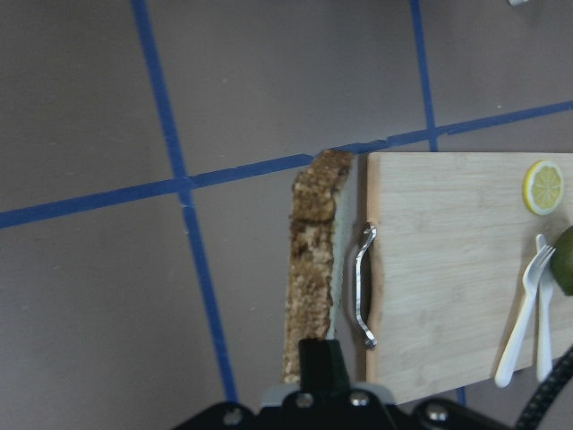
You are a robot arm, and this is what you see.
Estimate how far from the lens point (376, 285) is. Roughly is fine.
375mm.
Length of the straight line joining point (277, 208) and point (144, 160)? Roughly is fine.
108mm.
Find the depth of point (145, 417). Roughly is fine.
316mm.
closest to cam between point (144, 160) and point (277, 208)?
Point (144, 160).
